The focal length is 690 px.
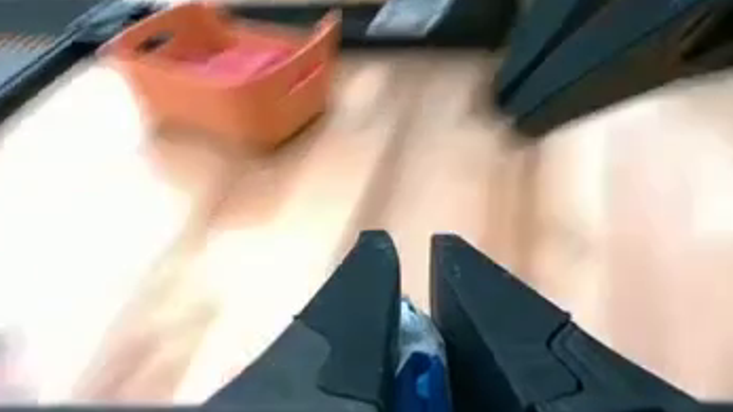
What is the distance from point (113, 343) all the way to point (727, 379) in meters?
0.271

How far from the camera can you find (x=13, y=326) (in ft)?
1.157

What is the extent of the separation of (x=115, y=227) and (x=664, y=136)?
334mm

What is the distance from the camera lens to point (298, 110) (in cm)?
44.1

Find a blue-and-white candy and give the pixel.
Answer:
[419,389]

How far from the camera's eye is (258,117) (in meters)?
0.424

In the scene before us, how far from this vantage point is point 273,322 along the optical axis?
333 millimetres

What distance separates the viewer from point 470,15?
1.659 feet

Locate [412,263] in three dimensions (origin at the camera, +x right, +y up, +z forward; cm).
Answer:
(0.6, -0.8, 9.5)

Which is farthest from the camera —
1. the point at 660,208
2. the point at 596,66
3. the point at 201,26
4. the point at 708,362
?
the point at 201,26

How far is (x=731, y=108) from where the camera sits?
0.426 metres

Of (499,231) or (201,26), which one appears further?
(201,26)

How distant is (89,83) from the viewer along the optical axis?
569 millimetres

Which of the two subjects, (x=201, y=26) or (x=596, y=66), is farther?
(x=201, y=26)

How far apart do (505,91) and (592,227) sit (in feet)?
0.798

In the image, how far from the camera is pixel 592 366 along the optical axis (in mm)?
67

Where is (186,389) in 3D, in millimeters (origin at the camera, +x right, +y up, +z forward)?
(-80, -80, 308)

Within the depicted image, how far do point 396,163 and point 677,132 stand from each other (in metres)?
0.170
